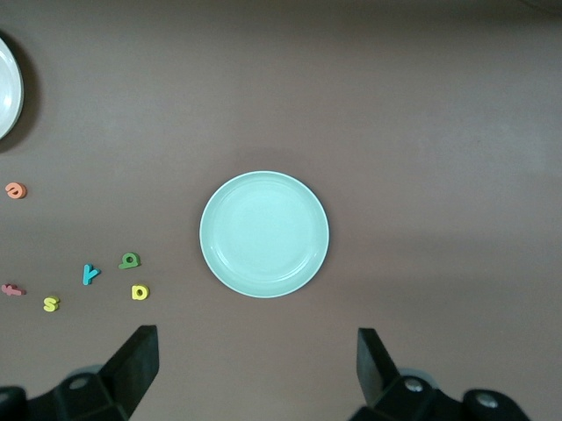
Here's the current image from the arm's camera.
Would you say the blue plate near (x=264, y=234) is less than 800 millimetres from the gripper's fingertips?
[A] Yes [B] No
A
